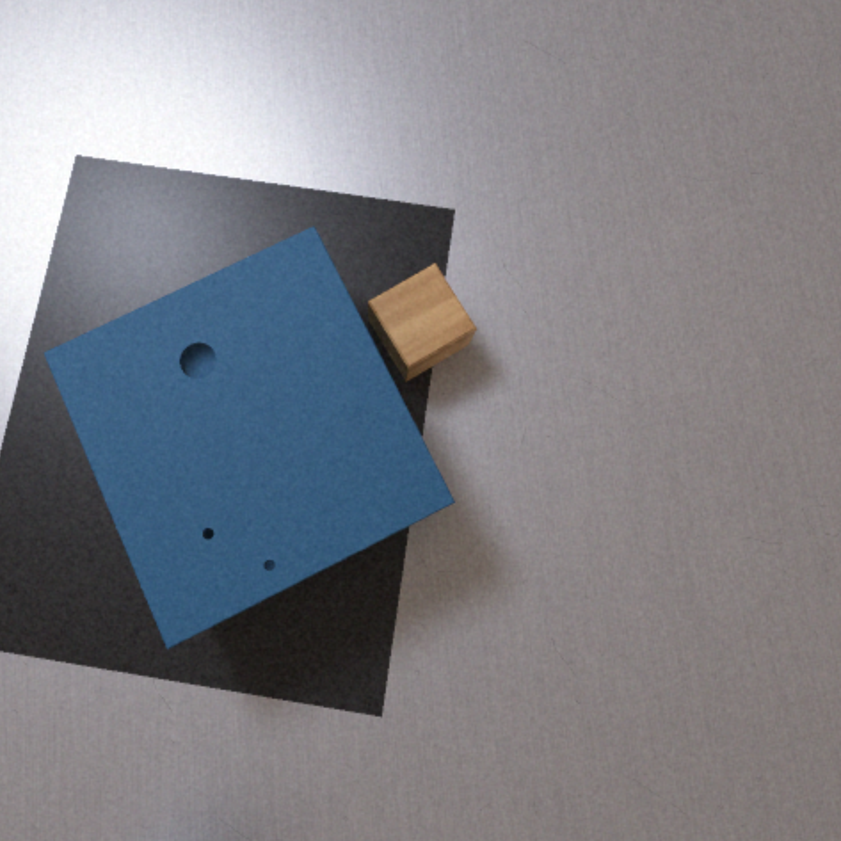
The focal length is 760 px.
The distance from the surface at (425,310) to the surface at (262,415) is 9.5 centimetres.
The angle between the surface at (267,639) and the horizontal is 0 deg.
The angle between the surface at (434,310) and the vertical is 90 deg.
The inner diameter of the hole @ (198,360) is 1.6 centimetres.
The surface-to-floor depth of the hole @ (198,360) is 0.8 centimetres.
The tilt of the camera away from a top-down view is 7 deg.
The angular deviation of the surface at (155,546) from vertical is 90 deg.
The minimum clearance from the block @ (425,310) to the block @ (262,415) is 0.9 centimetres.
